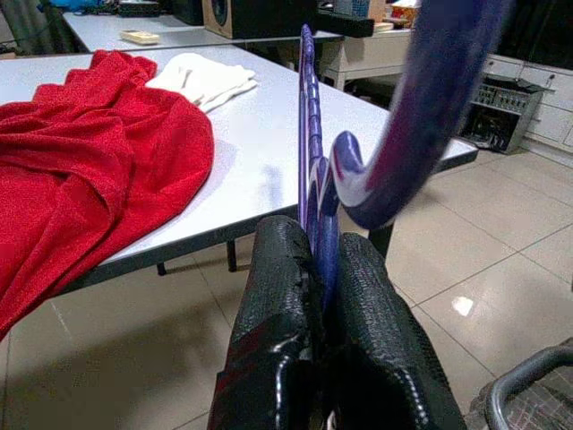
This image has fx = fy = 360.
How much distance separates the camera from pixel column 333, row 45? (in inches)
About 40.8 inches.
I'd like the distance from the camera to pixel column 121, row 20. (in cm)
About 109.9 centimeters.
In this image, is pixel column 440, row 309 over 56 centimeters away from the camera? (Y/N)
Y.
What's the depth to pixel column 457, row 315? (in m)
About 1.018 meters.
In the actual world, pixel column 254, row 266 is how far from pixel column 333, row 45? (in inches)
About 43.2 inches.
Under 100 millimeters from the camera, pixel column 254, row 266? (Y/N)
Y.
